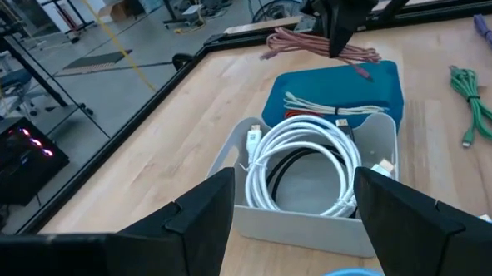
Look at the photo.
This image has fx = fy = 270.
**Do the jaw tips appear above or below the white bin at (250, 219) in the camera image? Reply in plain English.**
The jaw tips appear above the white bin at (250, 219) in the camera image.

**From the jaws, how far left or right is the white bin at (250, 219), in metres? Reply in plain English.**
Something like 0.029 metres left.

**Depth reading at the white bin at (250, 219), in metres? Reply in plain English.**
Approximately 0.276 metres.

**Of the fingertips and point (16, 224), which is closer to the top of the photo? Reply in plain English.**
The fingertips are nearer the top of the photo than point (16, 224).

